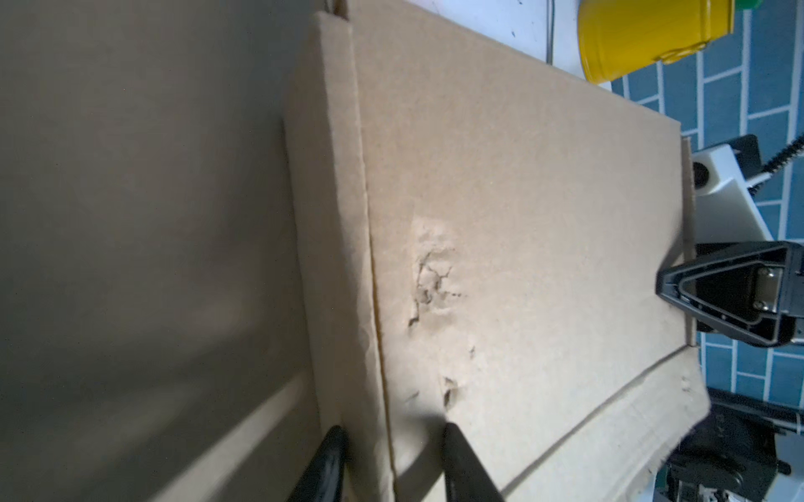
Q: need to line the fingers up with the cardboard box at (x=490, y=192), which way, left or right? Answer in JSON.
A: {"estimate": "right"}
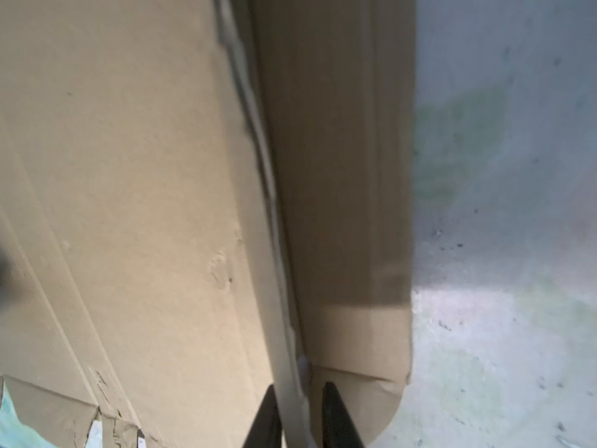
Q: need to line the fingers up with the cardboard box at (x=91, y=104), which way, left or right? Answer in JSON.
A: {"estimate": "left"}
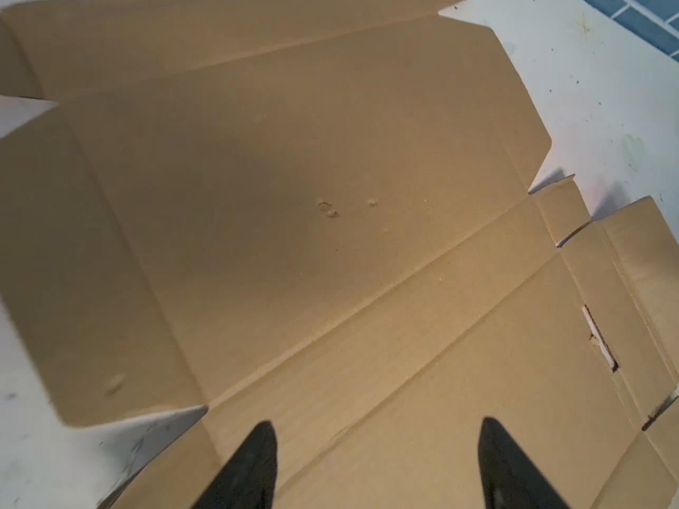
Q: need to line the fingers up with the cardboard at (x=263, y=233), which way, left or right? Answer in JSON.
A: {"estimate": "left"}
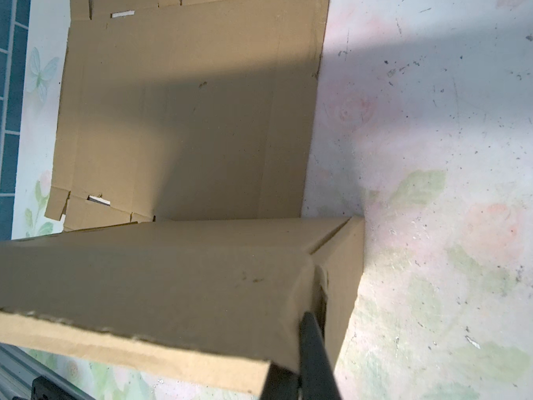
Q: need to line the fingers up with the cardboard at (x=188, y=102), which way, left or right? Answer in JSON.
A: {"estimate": "left"}
